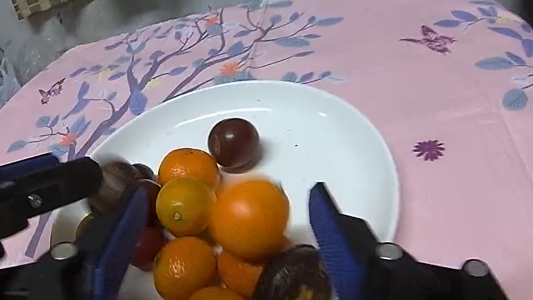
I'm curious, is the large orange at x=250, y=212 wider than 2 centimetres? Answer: yes
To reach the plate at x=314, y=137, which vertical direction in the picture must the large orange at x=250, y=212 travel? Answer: up
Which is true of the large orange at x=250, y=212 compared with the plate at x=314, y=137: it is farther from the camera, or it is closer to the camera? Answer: closer
